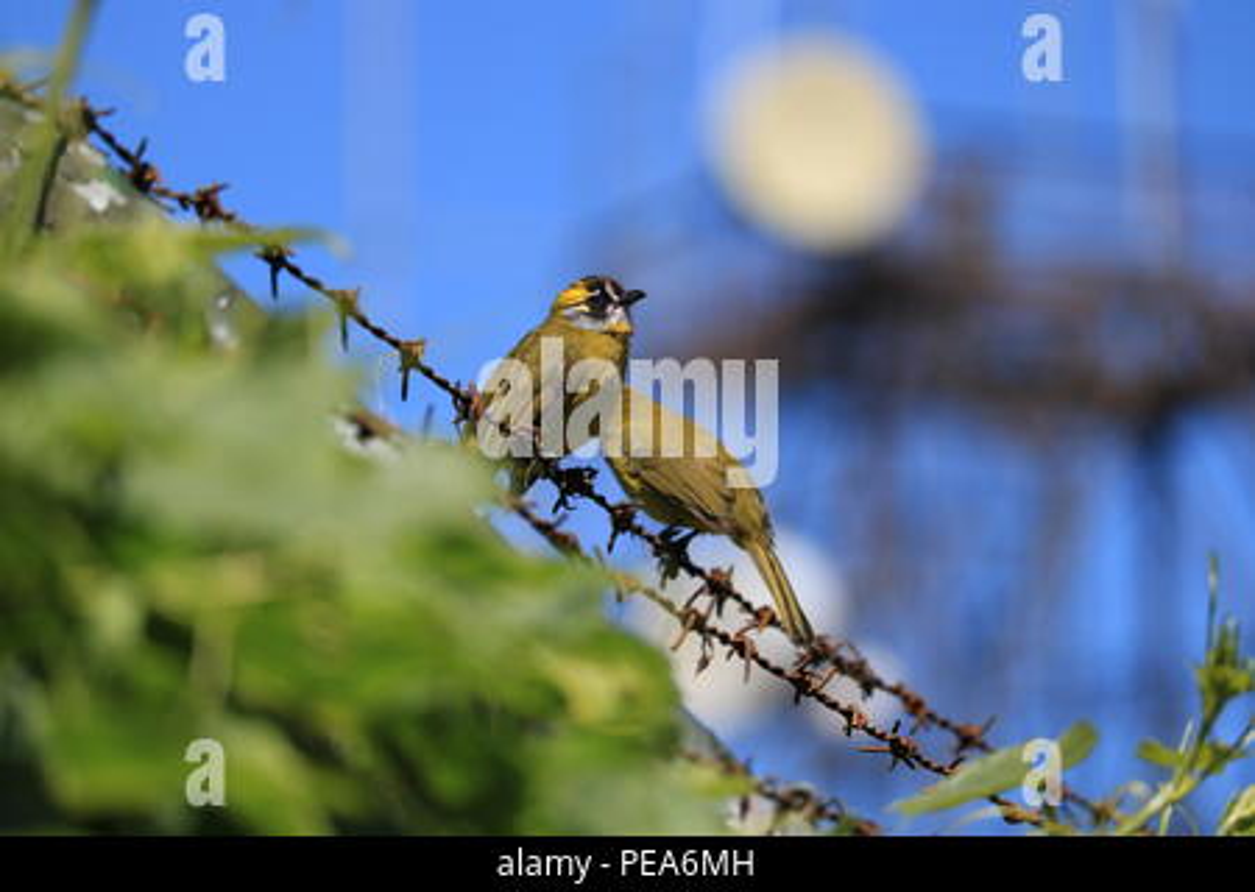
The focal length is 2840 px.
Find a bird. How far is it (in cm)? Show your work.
Pixel: (698, 491)
Opposite edges: (620, 402), (812, 639)
Size in the image = √((812 − 620)² + (639 − 402)²) = 305 px
Physical size ≈ 16.5 cm
Depth = focal length × physical size ÷ size in the image = 2840 × 16.5 ÷ 305 = 153.6 cm
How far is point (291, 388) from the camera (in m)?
0.65
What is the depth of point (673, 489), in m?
1.52
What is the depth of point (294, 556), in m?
0.65
